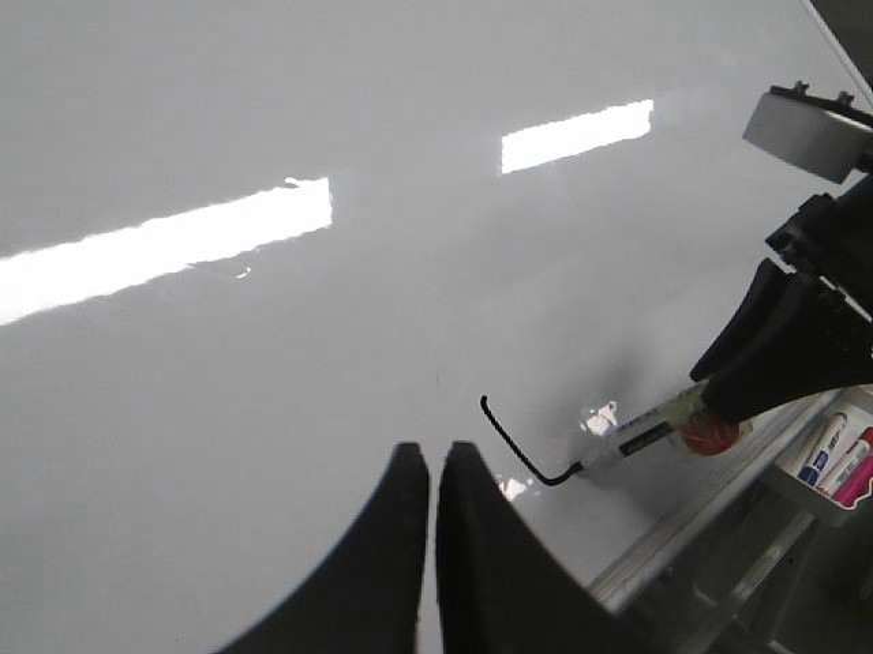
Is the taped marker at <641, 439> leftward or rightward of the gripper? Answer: right
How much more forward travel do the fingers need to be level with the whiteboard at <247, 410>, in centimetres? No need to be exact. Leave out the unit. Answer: 15
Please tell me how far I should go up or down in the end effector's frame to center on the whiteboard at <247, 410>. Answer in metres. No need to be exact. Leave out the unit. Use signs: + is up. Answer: -0.07
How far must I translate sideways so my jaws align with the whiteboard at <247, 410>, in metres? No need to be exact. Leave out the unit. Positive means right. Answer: -0.08
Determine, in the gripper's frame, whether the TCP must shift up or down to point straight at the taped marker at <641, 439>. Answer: down
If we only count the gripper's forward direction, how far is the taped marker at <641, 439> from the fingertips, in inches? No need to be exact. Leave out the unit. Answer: 8
